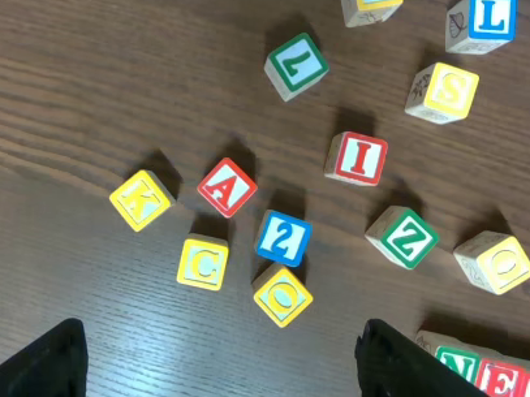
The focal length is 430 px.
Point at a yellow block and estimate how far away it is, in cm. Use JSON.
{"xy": [142, 199], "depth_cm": 27.6}
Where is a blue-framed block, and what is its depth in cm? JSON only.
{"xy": [275, 253], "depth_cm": 27.6}
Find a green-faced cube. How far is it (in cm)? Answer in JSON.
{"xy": [296, 63], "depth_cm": 27.4}
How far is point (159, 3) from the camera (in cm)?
30.4
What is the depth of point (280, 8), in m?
0.303
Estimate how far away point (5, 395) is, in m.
0.062
